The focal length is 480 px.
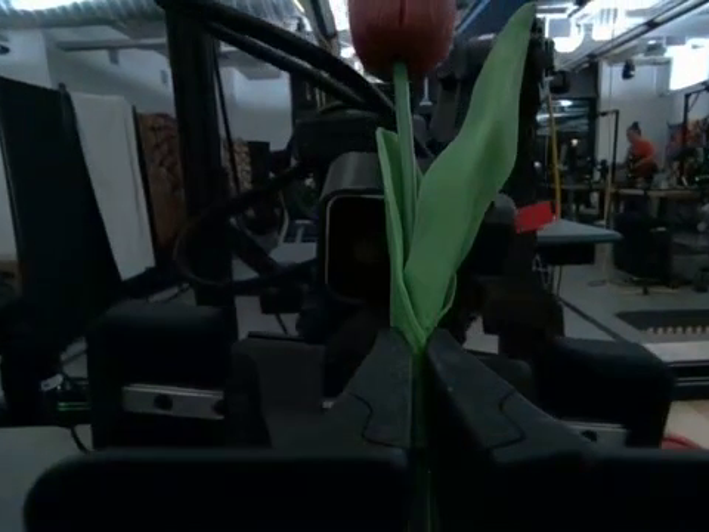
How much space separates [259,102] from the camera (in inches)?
197.46

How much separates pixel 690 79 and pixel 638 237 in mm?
1706

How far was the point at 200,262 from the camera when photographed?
51.9 centimetres

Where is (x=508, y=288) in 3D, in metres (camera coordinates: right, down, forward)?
(0.172, 0.026, 0.528)

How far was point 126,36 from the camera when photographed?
4451mm

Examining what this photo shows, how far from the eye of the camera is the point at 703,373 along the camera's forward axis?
58.6 centimetres

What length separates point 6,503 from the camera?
1.663 m

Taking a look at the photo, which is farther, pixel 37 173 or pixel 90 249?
pixel 90 249

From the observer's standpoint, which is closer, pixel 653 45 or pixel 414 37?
pixel 414 37

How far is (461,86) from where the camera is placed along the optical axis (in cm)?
34.3

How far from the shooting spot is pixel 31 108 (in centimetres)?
273.5

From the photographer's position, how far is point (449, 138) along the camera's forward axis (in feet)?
1.064

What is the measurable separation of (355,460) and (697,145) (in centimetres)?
557.6

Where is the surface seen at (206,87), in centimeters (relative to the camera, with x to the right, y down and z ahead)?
(-15.2, -18.3, 49.9)

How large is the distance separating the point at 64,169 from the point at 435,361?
3.387m

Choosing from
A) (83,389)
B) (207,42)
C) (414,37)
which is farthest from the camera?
(83,389)

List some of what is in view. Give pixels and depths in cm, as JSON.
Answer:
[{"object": "maroon tulip", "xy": [402, 30], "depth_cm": 13.3}]

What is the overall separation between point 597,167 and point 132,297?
4.343 m
